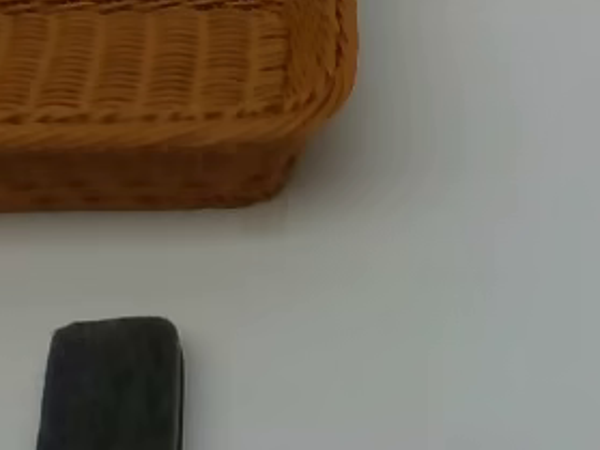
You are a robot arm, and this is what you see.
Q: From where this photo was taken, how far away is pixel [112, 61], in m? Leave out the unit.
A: 0.640
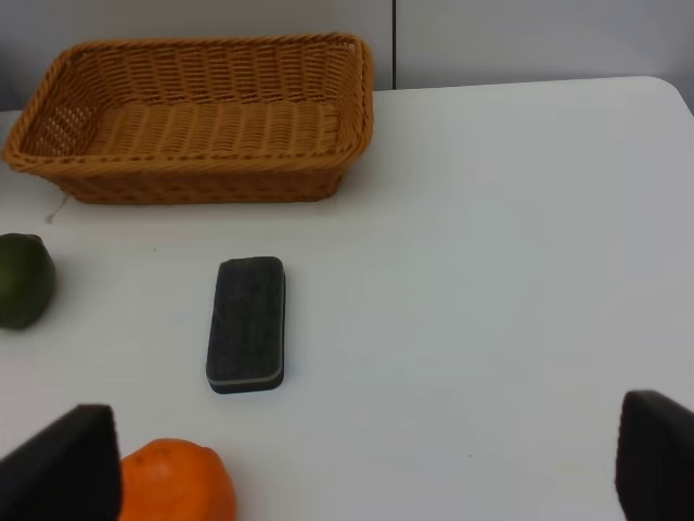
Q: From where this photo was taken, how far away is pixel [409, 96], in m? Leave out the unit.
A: 0.659
